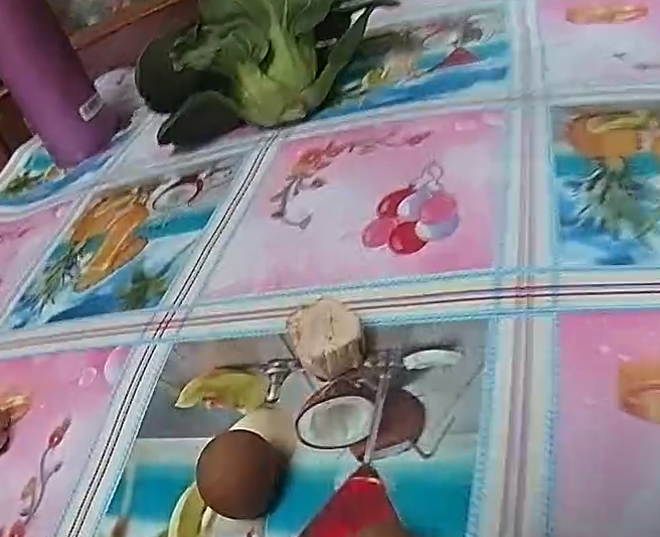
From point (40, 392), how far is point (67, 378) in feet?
0.054

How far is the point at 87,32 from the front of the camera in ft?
4.259

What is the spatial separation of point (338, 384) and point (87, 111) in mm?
376

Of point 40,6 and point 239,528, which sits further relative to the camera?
point 40,6

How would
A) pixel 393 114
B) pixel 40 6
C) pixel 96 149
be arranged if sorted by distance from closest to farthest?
1. pixel 393 114
2. pixel 40 6
3. pixel 96 149

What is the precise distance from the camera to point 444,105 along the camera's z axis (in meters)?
0.319

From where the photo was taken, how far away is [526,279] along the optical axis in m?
0.201

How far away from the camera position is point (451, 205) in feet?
0.814

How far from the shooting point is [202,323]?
0.244 meters

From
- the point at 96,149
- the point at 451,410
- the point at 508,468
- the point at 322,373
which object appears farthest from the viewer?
the point at 96,149

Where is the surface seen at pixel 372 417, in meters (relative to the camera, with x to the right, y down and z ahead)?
(0.013, 0.044, 0.180)

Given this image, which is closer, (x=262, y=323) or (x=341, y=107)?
(x=262, y=323)

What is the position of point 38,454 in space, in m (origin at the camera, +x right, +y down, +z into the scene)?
(-0.120, 0.070, 0.223)

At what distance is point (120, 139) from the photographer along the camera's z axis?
47.4 cm

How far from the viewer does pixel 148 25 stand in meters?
1.244

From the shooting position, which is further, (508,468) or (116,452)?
(116,452)

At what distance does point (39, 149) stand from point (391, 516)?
495mm

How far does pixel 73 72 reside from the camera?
45.2 cm

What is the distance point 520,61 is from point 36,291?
30.5 centimetres

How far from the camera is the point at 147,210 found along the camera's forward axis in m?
0.348

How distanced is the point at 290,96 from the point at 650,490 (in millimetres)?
281

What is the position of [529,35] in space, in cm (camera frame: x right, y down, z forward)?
(12.0, -15.1, 35.8)

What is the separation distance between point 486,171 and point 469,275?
0.217 ft
